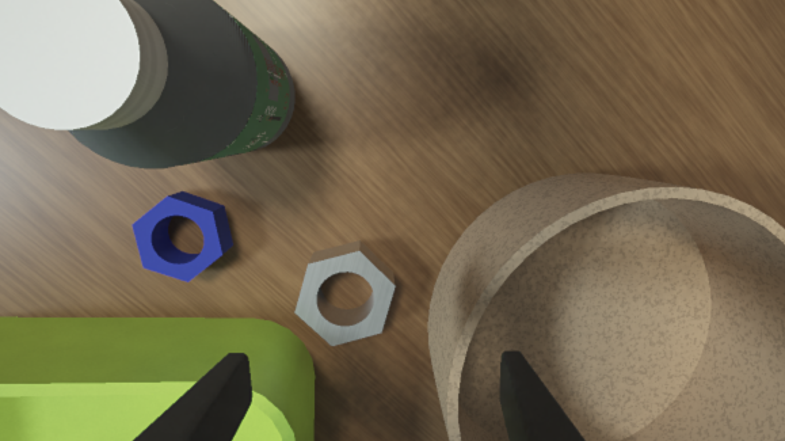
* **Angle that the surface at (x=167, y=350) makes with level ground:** 90°
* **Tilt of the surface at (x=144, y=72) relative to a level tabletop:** 89°
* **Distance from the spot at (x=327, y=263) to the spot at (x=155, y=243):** 7.2 centimeters
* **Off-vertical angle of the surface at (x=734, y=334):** 1°
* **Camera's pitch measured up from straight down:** 11°
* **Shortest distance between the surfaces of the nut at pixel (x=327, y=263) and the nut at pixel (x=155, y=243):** 3.5 centimeters
